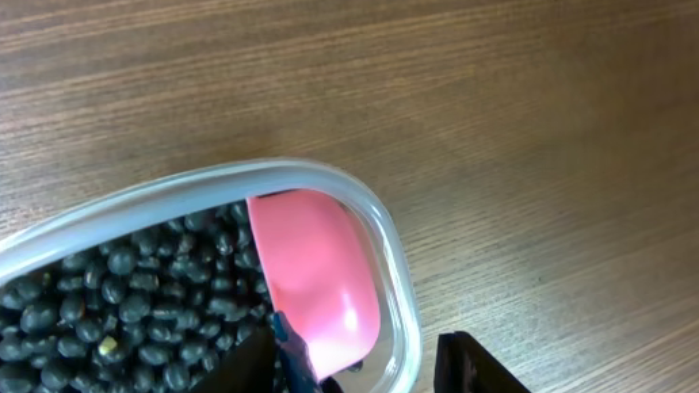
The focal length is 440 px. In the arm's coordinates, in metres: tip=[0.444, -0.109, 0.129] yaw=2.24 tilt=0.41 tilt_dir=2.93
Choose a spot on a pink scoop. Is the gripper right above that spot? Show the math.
Pink scoop: at (314, 259)
Spot straight below the gripper: (303, 257)
Gap right in the picture ≈ 0.004 m
Gap up in the picture ≈ -0.001 m
Picture right, in the arm's axes = (cos(yaw), sin(yaw)) = (cos(2.24), sin(2.24)) = (-0.620, 0.784)
Picture up, in the arm's axes = (-sin(yaw), cos(yaw)) = (-0.784, -0.620)
Move = gap right × picture right + gap up × picture up = 0.004 × (-0.620, 0.784) + (-0.001) × (-0.784, -0.620) = (-0.002, 0.004) m
Goal = tip + move = (0.444, -0.109) + (-0.002, 0.004) = (0.442, -0.105) m
Length of the move = √((-0.002)² + 0.004²) = 0.004 m
Lined up (within 0.02 m)? 0.004 < 0.02, so yes
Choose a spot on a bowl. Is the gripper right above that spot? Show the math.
Bowl: at (160, 199)
Spot straight below the gripper: (303, 257)
Gap right in the picture ≈ -0.045 m
Gap up in the picture ≈ 0.024 m
Picture right, in the arm's axes = (cos(yaw), sin(yaw)) = (cos(2.24), sin(2.24)) = (-0.620, 0.784)
Picture up, in the arm's axes = (-sin(yaw), cos(yaw)) = (-0.784, -0.620)
Move = gap right × picture right + gap up × picture up = -0.045 × (-0.620, 0.784) + 0.024 × (-0.784, -0.620) = (0.009, -0.050) m
Goal = tip + move = (0.444, -0.109) + (0.009, -0.050) = (0.453, -0.159) m
Length of the move = √(0.009² + (-0.050)²) = 0.051 m
Lined up (within 0.02 m)? 0.051 ≥ 0.02, so no
